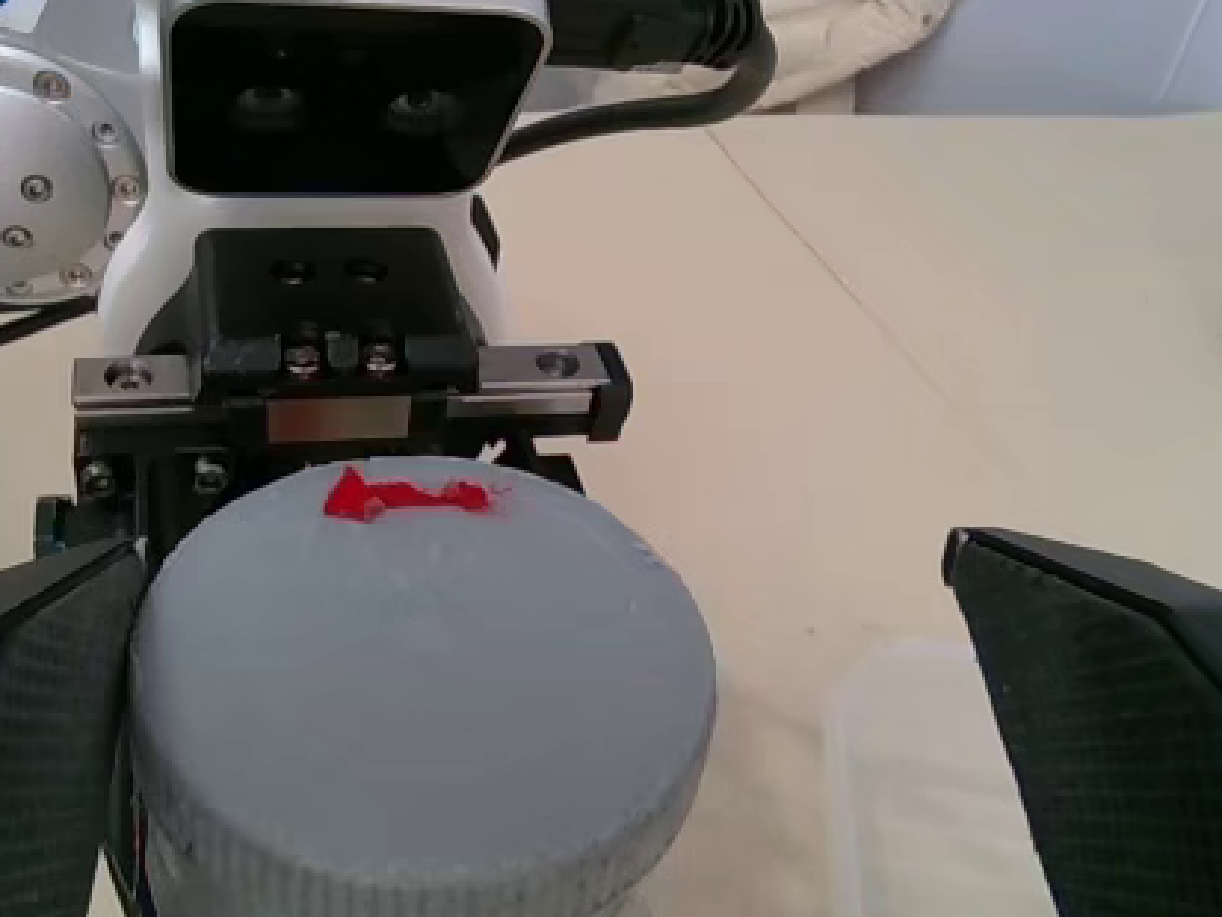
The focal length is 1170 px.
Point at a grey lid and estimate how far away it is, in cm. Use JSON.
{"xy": [427, 726], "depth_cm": 8.5}
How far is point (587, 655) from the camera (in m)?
0.093
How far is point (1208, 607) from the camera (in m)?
0.076
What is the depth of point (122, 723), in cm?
9.1
